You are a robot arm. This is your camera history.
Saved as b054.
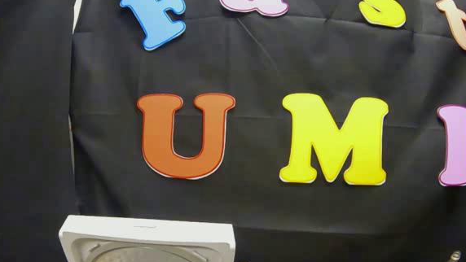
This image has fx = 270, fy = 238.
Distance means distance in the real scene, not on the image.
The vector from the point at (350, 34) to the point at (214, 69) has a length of 44.6 cm.
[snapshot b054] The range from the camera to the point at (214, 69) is 77.6 cm.
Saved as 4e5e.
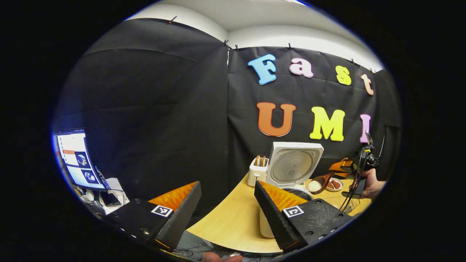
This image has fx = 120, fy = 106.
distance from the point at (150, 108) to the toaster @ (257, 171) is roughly 69.6 cm
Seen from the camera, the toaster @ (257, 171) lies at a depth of 61.7 cm.
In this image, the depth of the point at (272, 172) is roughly 42.7 cm.
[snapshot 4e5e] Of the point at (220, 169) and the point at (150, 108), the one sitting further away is the point at (220, 169).
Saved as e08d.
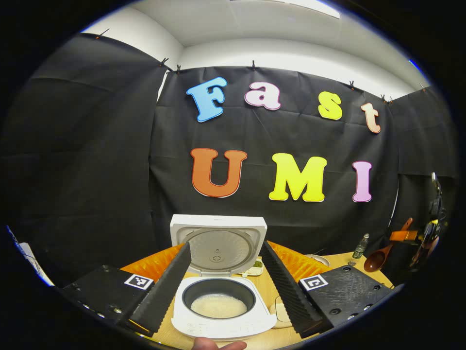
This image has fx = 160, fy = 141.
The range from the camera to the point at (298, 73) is 75.1 cm.
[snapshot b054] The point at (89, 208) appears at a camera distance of 79.5 cm.
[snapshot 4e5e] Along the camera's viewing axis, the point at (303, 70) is 70.6 cm out.
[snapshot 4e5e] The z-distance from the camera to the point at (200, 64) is 65.3 cm.
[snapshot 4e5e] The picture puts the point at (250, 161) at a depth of 96.8 cm.
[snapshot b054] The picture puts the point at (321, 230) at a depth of 69.3 cm.
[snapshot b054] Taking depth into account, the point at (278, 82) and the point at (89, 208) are 80.9 cm apart.
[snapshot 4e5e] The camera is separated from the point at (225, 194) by 104.6 cm.
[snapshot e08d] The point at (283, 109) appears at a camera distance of 79.2 cm.
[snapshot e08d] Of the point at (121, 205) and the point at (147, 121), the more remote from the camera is the point at (147, 121).
